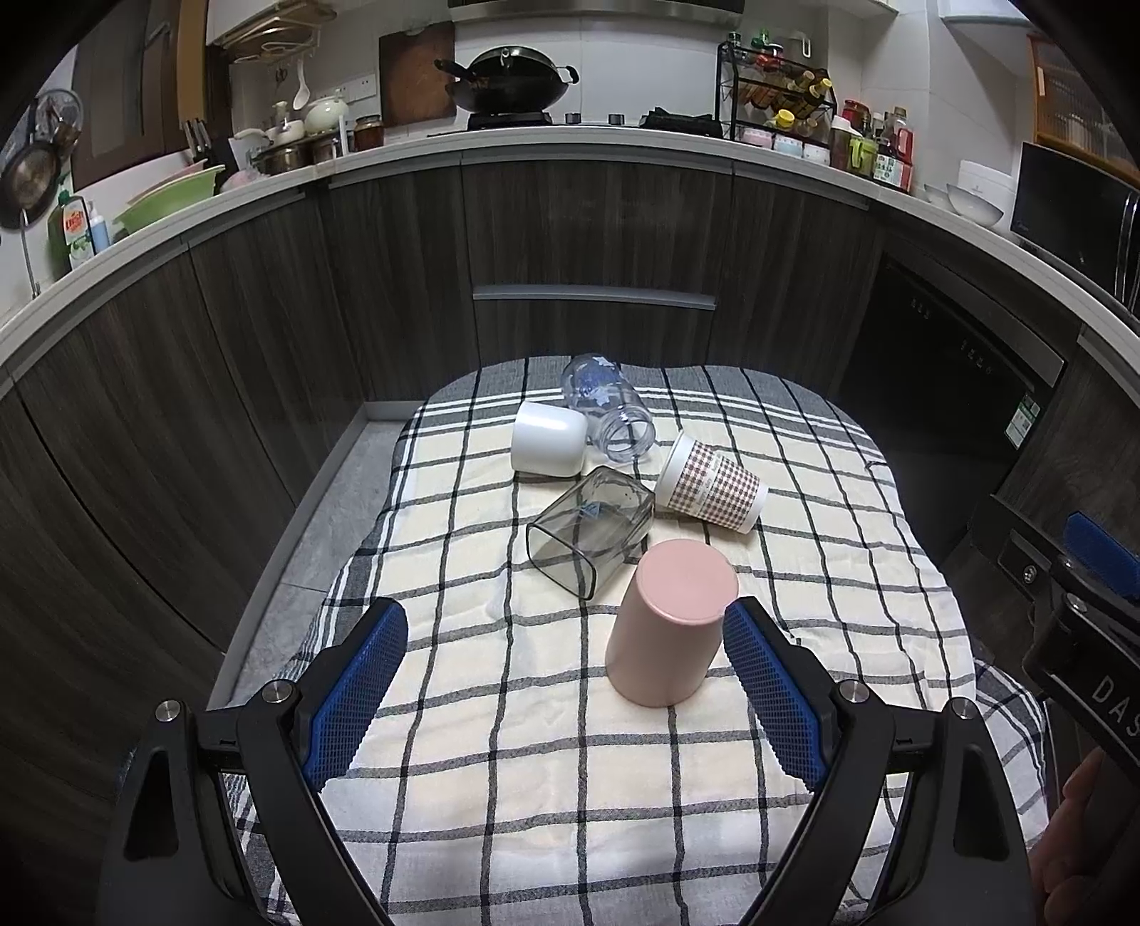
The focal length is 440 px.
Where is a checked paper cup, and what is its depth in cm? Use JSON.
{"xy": [713, 485], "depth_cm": 35.7}
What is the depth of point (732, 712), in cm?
26.4
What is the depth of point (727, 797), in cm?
21.8
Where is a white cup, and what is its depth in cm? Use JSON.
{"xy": [549, 439], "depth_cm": 39.7}
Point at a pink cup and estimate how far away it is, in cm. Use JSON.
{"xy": [670, 620], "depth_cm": 21.0}
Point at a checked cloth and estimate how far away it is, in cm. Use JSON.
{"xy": [499, 713], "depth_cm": 26.9}
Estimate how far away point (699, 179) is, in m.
0.754
